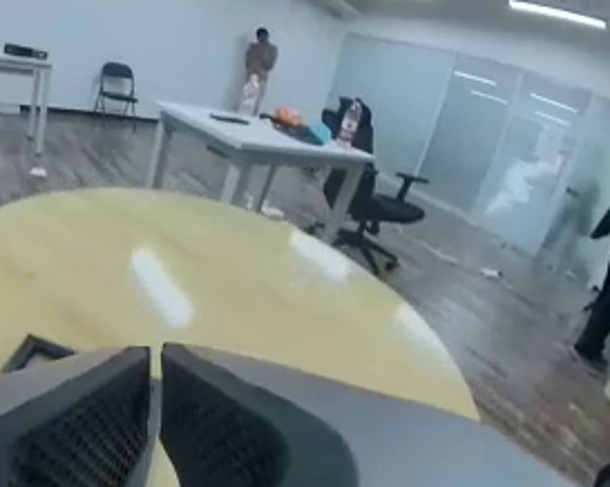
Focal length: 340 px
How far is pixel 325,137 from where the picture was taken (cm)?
About 154.0 cm.

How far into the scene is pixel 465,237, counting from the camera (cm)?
Close to 449.0 cm.

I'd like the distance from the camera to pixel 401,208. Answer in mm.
The depth is 2371 mm.

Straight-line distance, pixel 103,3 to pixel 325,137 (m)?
Around 3.661 m, point to point.

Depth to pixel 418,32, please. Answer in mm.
Approximately 5510 mm.

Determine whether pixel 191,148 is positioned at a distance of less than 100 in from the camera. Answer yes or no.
No

